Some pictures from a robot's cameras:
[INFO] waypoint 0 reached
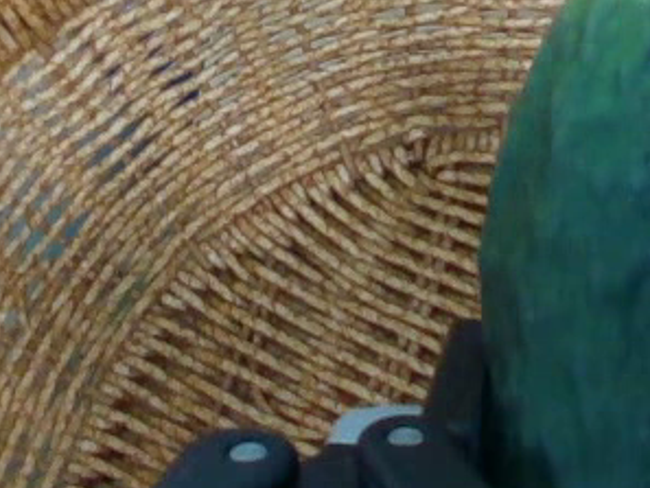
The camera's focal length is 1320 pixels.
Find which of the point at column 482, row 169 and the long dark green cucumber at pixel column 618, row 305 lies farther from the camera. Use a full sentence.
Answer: Measured from the camera, the farther of the point at column 482, row 169 and the long dark green cucumber at pixel column 618, row 305 is the point at column 482, row 169.
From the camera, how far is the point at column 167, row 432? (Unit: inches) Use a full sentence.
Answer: The point at column 167, row 432 is at a depth of 11.7 inches.
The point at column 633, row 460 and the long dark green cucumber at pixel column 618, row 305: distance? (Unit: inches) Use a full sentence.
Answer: Between the point at column 633, row 460 and the long dark green cucumber at pixel column 618, row 305, the distance is 0.7 inches.
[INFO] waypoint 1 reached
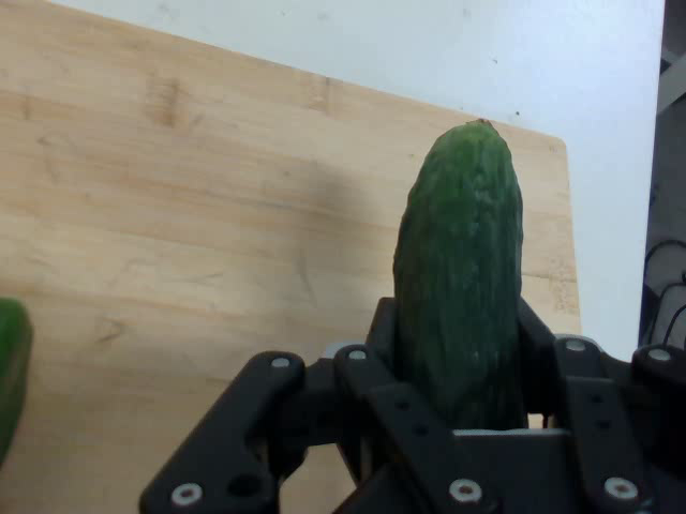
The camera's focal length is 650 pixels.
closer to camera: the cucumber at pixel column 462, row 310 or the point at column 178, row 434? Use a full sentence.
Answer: Of the cucumber at pixel column 462, row 310 and the point at column 178, row 434, the one in front from the camera's view is the cucumber at pixel column 462, row 310.
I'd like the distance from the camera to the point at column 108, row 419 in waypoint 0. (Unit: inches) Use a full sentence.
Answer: From the lens, the point at column 108, row 419 in waypoint 0 is about 11.7 inches away.
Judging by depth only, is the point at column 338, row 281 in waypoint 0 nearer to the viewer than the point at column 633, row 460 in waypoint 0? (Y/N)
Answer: N.
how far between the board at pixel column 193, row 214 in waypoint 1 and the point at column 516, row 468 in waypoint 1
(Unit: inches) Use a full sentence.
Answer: The real-world distance between the board at pixel column 193, row 214 in waypoint 1 and the point at column 516, row 468 in waypoint 1 is approximately 6.4 inches.
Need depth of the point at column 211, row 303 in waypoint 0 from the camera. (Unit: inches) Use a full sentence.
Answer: The distance between the camera and the point at column 211, row 303 in waypoint 0 comes out to 11.9 inches.
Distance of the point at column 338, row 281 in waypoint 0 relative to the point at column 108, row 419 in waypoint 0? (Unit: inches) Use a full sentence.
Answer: Between the point at column 108, row 419 in waypoint 0 and the point at column 338, row 281 in waypoint 0, the distance is 2.3 inches.
